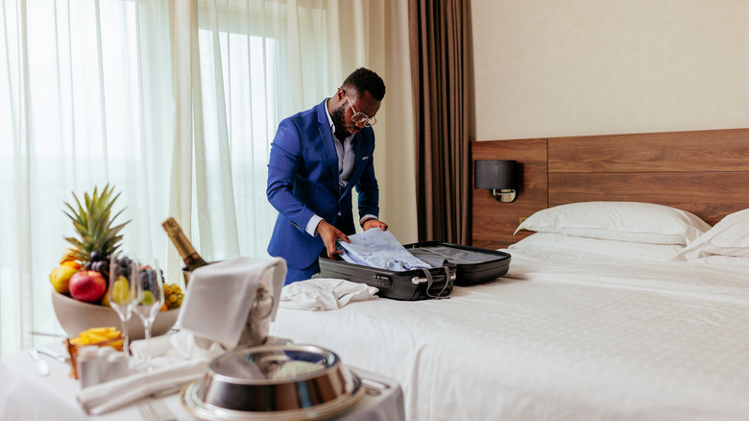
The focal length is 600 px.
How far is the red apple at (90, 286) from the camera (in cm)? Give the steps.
Edge pixels: (68, 286), (107, 286)
True span ≈ 8.4 cm
Span in pixels = 107 - 68 = 39 px
Distance = focal length × true span / span in pixels = 600 × 8.4 / 39 = 129.2 cm
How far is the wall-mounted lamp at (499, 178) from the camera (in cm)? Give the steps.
Edge pixels: (473, 178), (519, 178)
True span ≈ 29.0 cm
Span in pixels = 519 - 473 = 46 px
Distance = focal length × true span / span in pixels = 600 × 29.0 / 46 = 378.3 cm
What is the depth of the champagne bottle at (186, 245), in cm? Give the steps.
Edge pixels: (163, 220), (198, 267)
True span ≈ 12.5 cm
Span in pixels = √((198 - 163)² + (267 - 220)²) = 59 px
Distance = focal length × true span / span in pixels = 600 × 12.5 / 59 = 127.1 cm
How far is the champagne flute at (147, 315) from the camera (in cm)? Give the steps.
Edge pixels: (151, 261), (147, 369)
True span ≈ 20.3 cm
Span in pixels = √((151 - 147)² + (369 - 261)²) = 108 px
Distance = focal length × true span / span in pixels = 600 × 20.3 / 108 = 112.8 cm
